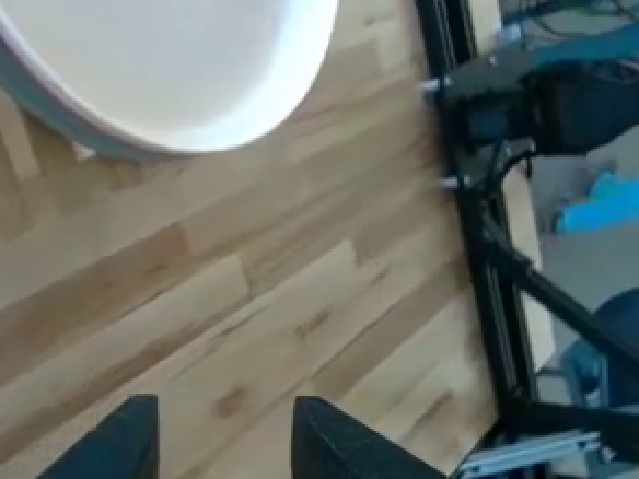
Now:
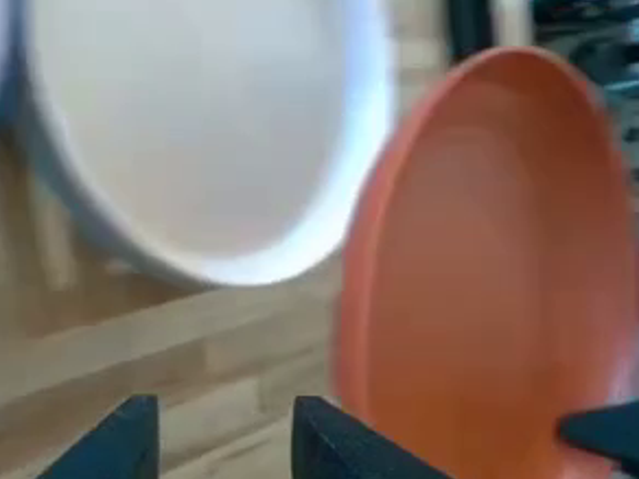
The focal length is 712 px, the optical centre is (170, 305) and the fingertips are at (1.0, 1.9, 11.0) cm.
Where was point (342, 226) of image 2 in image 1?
[304, 77]
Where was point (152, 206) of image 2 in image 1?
[106, 81]
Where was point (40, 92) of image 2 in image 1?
out of view
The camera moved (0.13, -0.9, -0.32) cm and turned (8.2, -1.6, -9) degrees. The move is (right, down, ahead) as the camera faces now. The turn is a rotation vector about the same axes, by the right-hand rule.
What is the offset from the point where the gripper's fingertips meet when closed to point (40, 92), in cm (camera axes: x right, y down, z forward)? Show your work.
In image 1: out of view, so can't triangulate
Estimated depth ≈ 21.5 cm
Right of the camera = (x − centre x) × depth / focal length = (40 − 170) × 21.5 / 712 = -3.9 cm
Down from the camera = (y − centre y) × depth / focal length = (92 − 305) × 21.5 / 712 = -6.4 cm
Offset = (right, down, depth) − fingertips = (-3.9, -6.4, 21.5) − (1.0, 1.9, 11.0) = (-4.9, -8.3, 10.5) cm
Would closing now pinch that exact spot? no
